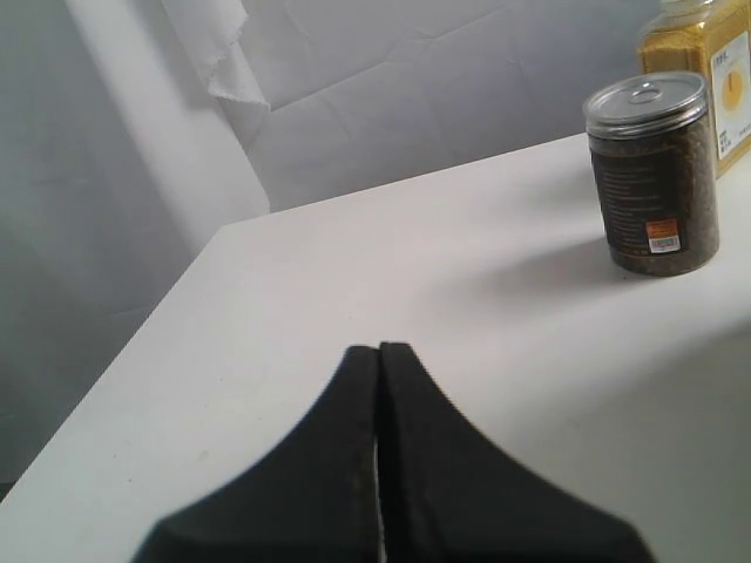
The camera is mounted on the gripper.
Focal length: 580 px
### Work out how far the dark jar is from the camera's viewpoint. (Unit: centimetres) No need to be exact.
35 centimeters

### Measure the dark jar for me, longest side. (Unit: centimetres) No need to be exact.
13 centimeters

